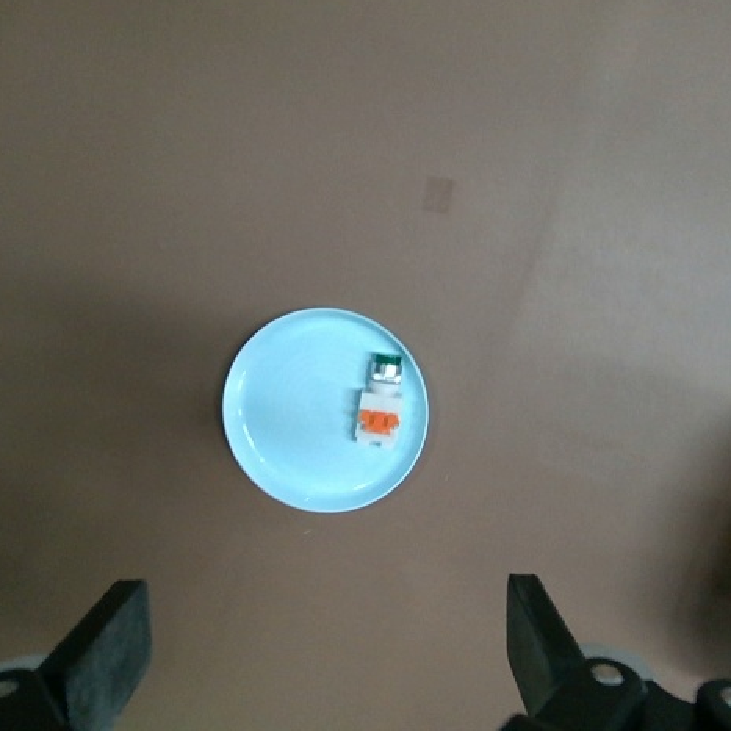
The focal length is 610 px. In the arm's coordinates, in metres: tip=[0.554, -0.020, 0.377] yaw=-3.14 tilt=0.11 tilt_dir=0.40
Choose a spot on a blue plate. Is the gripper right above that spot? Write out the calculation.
Blue plate: pixel (296, 379)
Where the gripper would land: (399, 379)
Error right in the image ≈ -0.094 m
Error up in the image ≈ -0.003 m
Image right, in the arm's axes = (cos(yaw), sin(yaw)) = (cos(-3.14), sin(-3.14)) = (-1.000, -0.002)
Image up, in the arm's axes = (-sin(yaw), cos(yaw)) = (0.002, -1.000)
Move = error right · image right + error up · image up = -0.094 · (-1.000, -0.002) + (-0.003) · (0.002, -1.000) = (0.094, 0.003) m
Target = tip + move = (0.554, -0.020) + (0.094, 0.003) = (0.648, -0.017) m
Length of the move = √(0.094² + 0.003²) = 0.094 m
Lined up (within 0.02 m)? 0.094 ≥ 0.02, so no
